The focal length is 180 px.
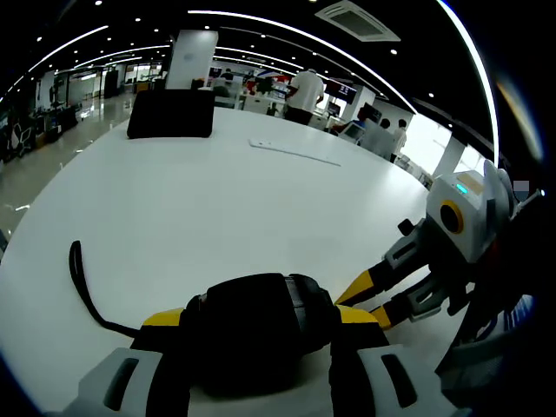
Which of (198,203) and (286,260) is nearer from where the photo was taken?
(286,260)

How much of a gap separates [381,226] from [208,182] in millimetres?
317

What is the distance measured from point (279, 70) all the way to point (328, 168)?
626.9 centimetres

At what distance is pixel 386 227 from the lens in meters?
0.310

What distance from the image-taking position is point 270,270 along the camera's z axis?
0.597 ft

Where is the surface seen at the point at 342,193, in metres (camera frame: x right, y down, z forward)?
(0.151, -0.056, 0.355)

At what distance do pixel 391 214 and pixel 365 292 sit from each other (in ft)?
0.957

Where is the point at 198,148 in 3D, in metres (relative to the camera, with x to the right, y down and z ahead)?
(-0.148, -0.151, 0.346)

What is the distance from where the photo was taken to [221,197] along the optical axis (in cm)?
24.6

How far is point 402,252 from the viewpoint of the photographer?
0.151 meters

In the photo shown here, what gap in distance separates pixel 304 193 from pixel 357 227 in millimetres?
107

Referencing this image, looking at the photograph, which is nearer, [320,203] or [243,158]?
[320,203]

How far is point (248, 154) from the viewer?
14.74 inches

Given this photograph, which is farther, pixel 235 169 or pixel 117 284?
pixel 235 169

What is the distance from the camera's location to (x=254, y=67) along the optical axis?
14.739 ft

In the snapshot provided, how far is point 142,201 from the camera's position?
201 millimetres

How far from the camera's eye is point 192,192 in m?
0.239
